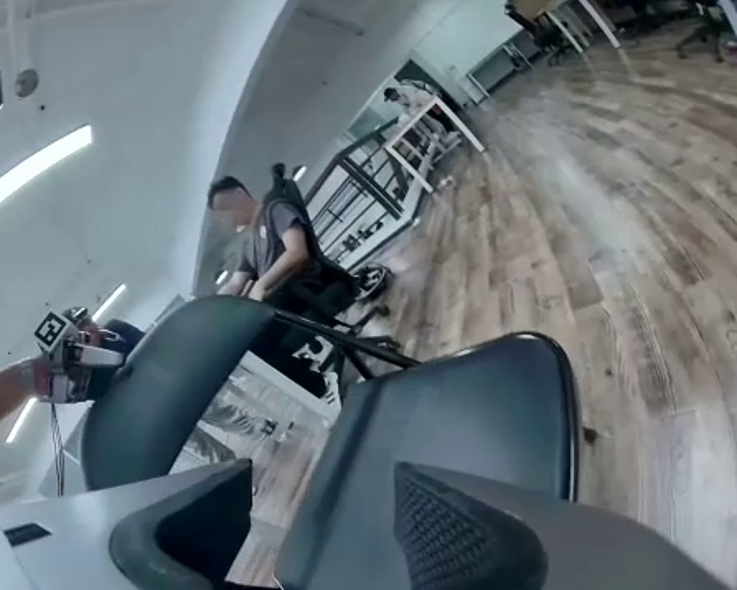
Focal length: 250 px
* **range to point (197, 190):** 2.93 m
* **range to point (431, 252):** 1.73 m
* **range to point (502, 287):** 0.98 m
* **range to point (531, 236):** 1.05 m
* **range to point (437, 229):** 1.93 m
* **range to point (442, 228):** 1.89 m
